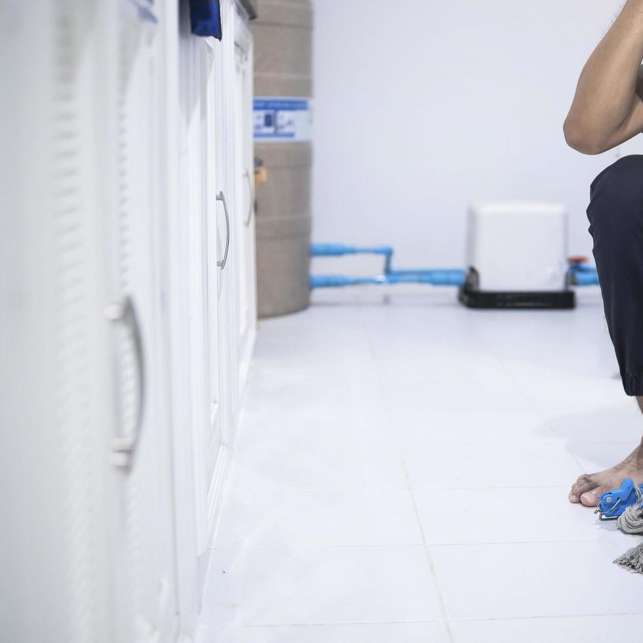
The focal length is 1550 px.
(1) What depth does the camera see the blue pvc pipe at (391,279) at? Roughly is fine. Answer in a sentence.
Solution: From where the picture was taken, the blue pvc pipe at (391,279) is about 3.9 m away.
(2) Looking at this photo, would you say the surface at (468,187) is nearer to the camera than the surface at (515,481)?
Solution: No.
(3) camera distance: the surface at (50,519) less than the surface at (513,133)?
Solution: Yes.
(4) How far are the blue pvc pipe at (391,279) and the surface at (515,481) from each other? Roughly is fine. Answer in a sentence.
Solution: Between the blue pvc pipe at (391,279) and the surface at (515,481), the distance is 1.7 m.
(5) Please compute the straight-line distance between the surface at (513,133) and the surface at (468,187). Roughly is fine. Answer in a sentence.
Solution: The 3D distance between the surface at (513,133) and the surface at (468,187) comes to 0.2 m.
